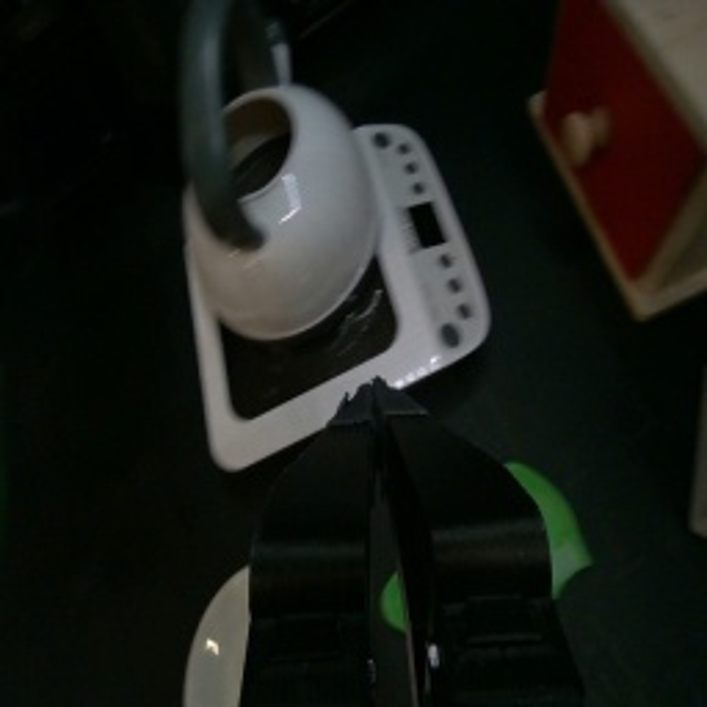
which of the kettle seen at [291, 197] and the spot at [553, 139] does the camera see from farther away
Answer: The spot at [553, 139].
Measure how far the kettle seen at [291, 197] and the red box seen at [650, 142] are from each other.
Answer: Approx. 181 millimetres.
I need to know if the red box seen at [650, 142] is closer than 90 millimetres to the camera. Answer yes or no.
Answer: No.
